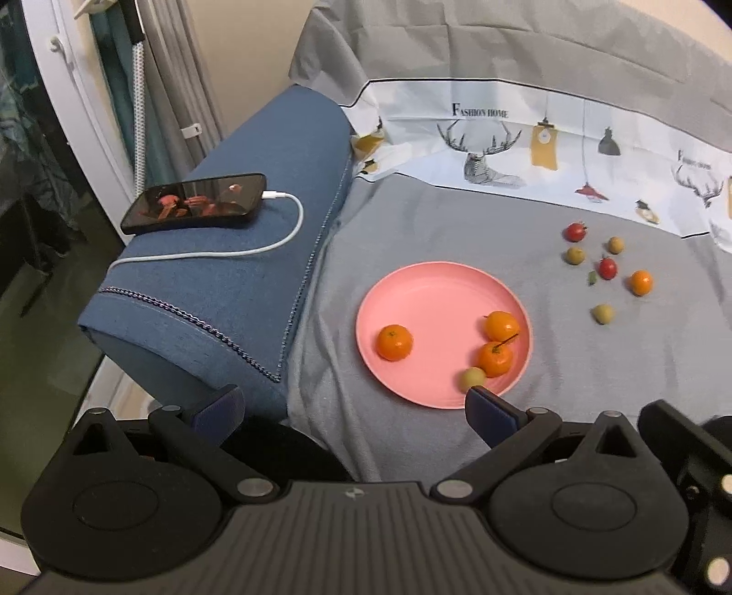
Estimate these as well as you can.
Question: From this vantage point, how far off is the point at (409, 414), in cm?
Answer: About 32.5cm.

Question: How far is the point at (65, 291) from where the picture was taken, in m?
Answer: About 0.981m.

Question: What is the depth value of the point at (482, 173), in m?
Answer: About 0.597m.

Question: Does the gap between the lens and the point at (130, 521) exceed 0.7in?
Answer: Yes.

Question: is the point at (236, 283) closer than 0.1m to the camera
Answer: No.

